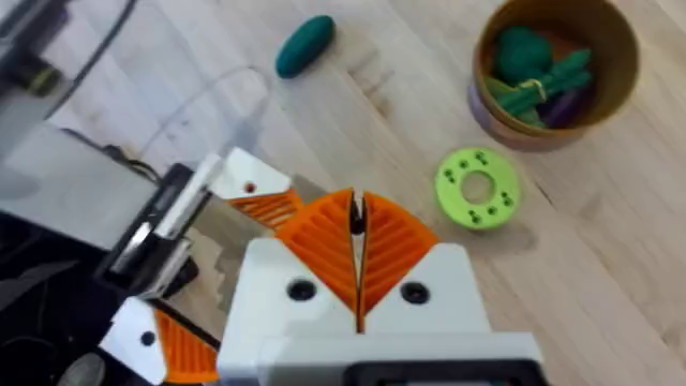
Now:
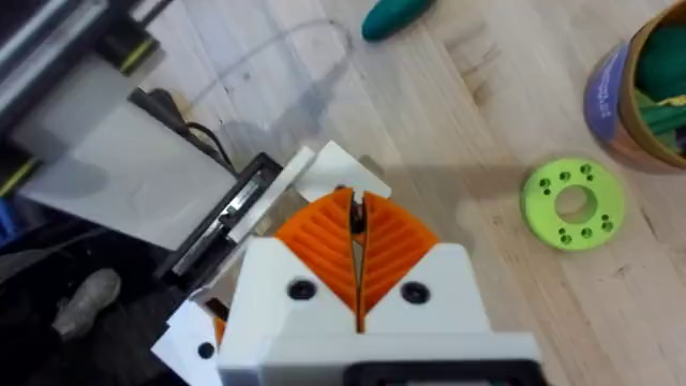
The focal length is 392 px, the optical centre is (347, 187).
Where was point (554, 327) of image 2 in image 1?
[485, 302]
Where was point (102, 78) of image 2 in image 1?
[19, 103]
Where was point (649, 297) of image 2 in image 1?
[560, 260]
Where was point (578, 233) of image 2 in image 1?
[485, 212]
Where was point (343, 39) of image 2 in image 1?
[263, 79]
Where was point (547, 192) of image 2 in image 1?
[452, 180]
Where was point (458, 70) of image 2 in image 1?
[362, 91]
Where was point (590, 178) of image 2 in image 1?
[485, 163]
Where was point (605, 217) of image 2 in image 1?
[504, 194]
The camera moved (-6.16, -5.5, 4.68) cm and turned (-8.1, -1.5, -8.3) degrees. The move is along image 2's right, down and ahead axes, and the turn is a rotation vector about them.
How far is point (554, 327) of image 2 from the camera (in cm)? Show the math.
In image 1: (485, 302)
Lens distortion: small
Without the rotation = (485, 302) rotated by (8.1, 1.5, 8.3) degrees = (478, 263)
Parallax in x = 478 - 554 = -76 px
Pixels from centre = 478 - 347 = 131 px
Depth = (focal length * move right - pixels from centre * move ahead) / parallax = (392 * (-6.16) - 131 * 4.68) / (-76) = (-2414.72 - 613.08) / (-76) = -3027.8 / (-76) = 39.8 cm
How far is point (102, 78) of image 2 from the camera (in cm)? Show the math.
In image 1: (19, 103)
Lens distortion: small
Without the rotation = (19, 103) rotated by (8.1, 1.5, 8.3) degrees = (40, -3)
Parallax in y = -3 - 78 = -81 px
Pixels from centre = -3 - 187 = -190 px
Depth = (focal length * move down - pixels from centre * move ahead) / parallax = (392 * (-5.5) - (-190) * 4.68) / (-81) = (-2156 - (-889.2)) / (-81) = -1266.8 / (-81) = 15.6 cm
